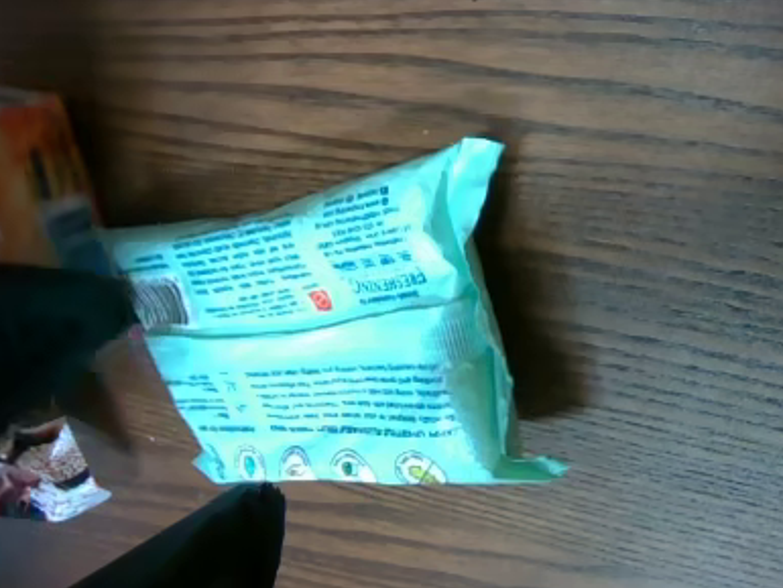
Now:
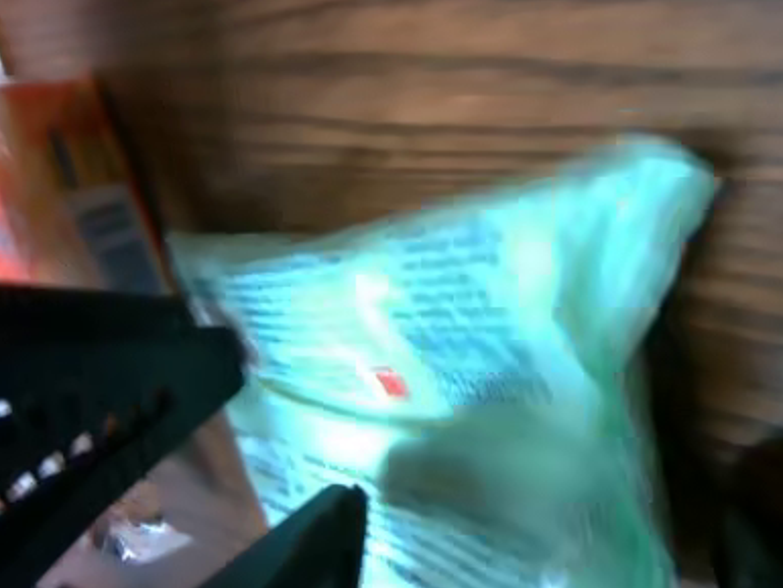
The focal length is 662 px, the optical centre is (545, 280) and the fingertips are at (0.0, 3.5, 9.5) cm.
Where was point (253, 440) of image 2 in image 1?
[188, 385]
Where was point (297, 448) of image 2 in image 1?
[239, 371]
